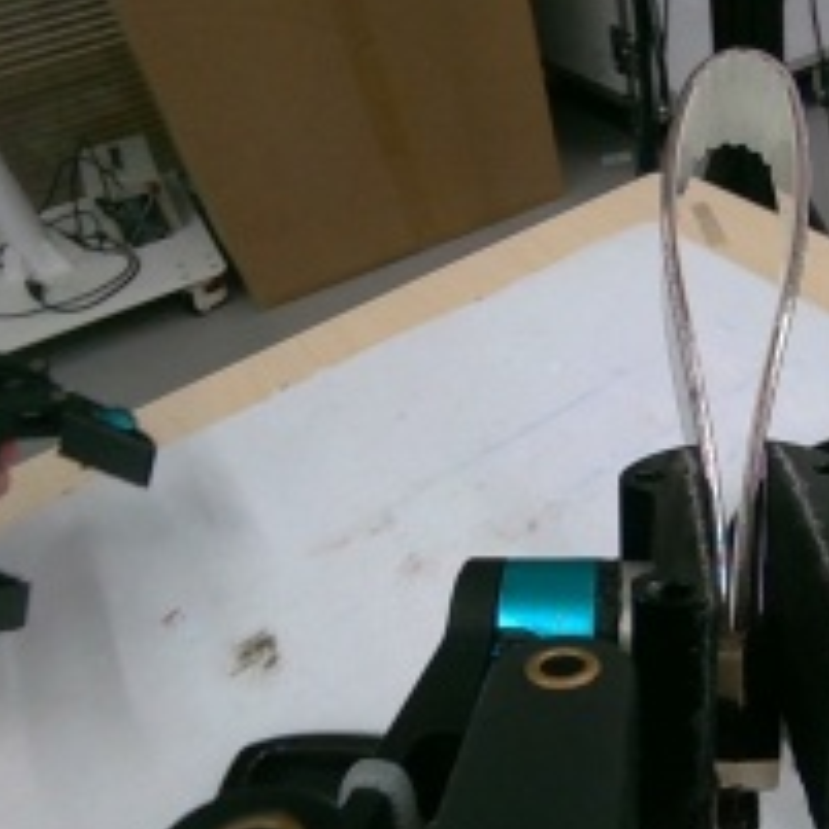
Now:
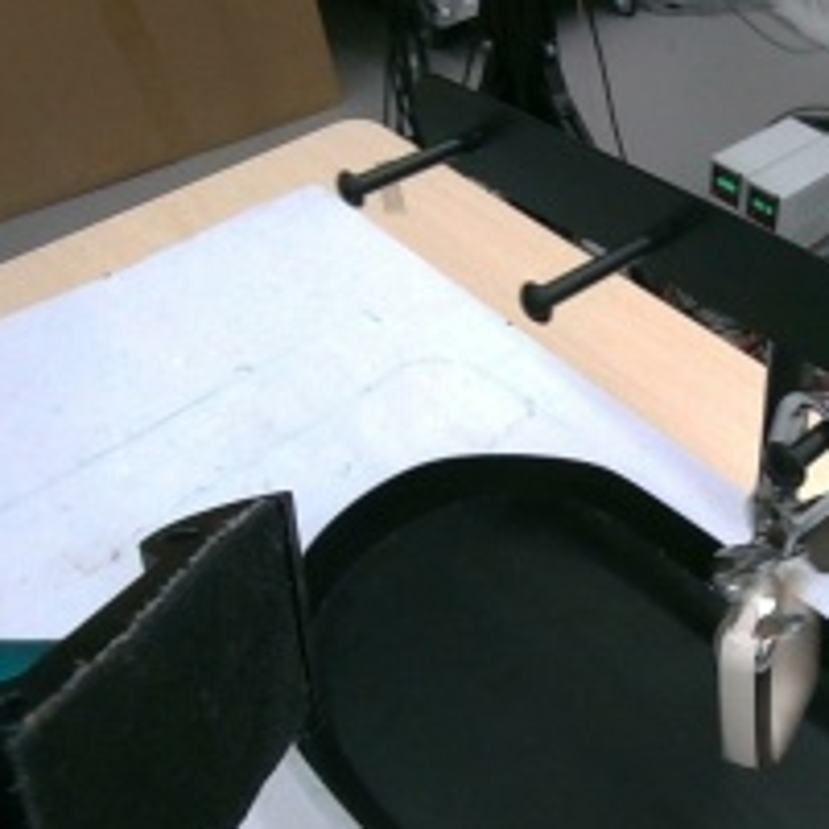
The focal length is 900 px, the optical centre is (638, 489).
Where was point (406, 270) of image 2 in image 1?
[750, 288]
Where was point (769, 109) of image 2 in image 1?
out of view
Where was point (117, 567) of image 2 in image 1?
[536, 535]
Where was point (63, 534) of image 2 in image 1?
[483, 507]
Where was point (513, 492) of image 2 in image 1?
out of view
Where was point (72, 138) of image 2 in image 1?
[338, 232]
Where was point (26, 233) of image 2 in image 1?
[296, 315]
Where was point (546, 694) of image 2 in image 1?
out of view
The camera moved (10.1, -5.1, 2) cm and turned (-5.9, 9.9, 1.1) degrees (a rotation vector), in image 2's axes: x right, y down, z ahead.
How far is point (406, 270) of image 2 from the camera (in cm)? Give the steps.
Same point in image 1: (750, 288)
Lens distortion: small
With the camera's turn undone = (750, 288) rotated by (5.9, -9.9, -1.1) degrees = (590, 189)
Disparity in x = 590 - 406 = 184 px
Pixels from centre = 590 - 638 = -48 px
Depth = (focal length · move right - pixels from centre · move ahead) / disparity = (900 · 10.1 - (-48) · 2) / 184 = (9090 - (-96)) / 184 = 9186 / 184 = 49.9 cm
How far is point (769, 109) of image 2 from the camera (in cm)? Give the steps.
Same point in image 1: out of view, so can't triangulate
Estimated depth ≈ 186.9 cm
